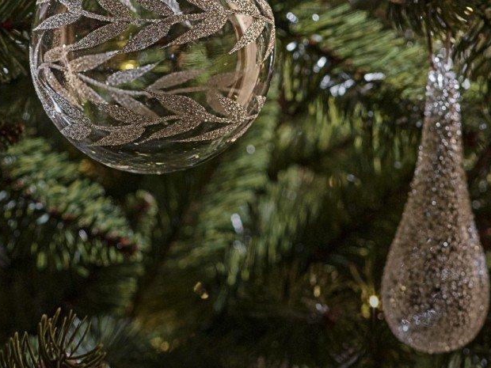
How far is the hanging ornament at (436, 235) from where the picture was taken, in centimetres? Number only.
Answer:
78.1
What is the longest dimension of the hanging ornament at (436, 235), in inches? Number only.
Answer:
5.8
